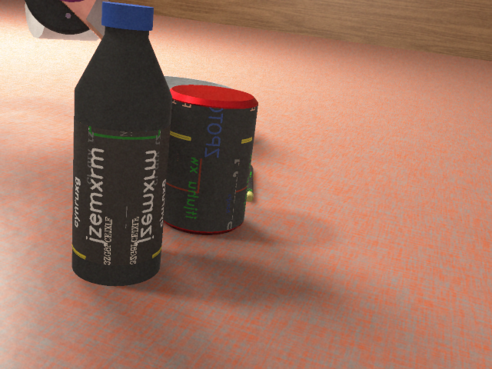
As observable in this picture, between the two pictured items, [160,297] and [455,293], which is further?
[455,293]

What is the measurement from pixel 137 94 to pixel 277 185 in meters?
0.288

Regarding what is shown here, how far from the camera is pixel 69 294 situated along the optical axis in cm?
33.3

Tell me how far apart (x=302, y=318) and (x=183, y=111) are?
0.574ft

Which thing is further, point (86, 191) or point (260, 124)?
point (260, 124)

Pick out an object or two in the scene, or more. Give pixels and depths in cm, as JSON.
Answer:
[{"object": "can", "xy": [209, 158], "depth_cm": 41.3}, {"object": "pencil", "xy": [250, 186], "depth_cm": 54.5}]

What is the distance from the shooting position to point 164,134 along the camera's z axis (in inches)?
13.20

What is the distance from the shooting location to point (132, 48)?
31.6 centimetres

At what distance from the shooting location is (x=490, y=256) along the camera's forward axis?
46.6cm

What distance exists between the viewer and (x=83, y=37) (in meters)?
0.684

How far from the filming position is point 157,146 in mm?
333

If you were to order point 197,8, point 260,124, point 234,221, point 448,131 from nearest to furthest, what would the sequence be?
point 234,221
point 260,124
point 448,131
point 197,8

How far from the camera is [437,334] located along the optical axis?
0.340 meters

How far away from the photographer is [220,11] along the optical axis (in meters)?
3.805

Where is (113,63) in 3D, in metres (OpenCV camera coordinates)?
(-0.076, -0.070, 0.313)

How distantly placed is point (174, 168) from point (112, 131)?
0.113 metres

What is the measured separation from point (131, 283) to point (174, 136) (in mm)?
122

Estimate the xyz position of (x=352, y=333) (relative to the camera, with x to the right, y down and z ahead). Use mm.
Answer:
(65, 90, 330)
